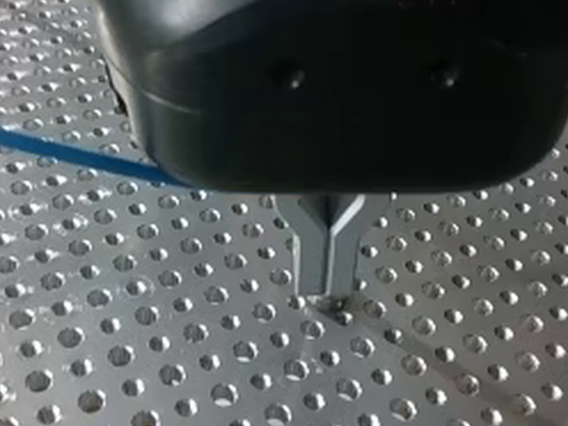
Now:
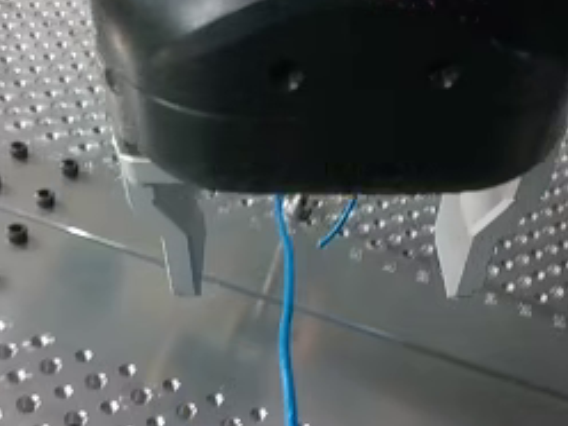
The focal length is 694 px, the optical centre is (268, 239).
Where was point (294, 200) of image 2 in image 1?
out of view
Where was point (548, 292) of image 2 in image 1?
out of view
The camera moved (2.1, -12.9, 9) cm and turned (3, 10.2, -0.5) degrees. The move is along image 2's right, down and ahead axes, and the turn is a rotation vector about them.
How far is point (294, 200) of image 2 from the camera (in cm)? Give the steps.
Match in image 1: out of view, so can't triangulate
Depth by eye ~ 41.9 cm
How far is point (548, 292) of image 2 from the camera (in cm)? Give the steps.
Match in image 1: out of view, so can't triangulate
Depth by eye ~ 40.9 cm
